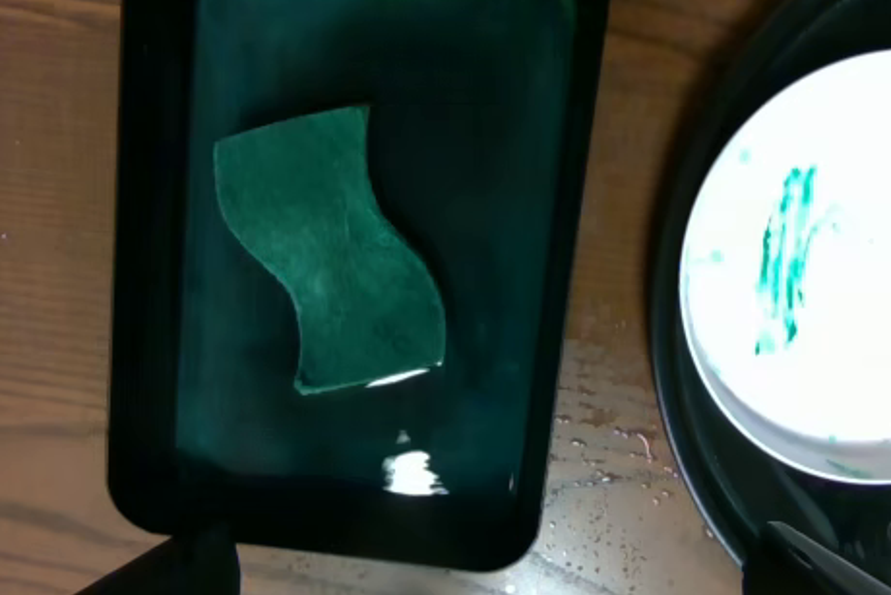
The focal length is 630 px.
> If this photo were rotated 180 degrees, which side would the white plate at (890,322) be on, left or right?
left
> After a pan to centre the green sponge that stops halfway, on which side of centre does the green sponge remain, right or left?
left
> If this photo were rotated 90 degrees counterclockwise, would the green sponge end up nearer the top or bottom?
bottom
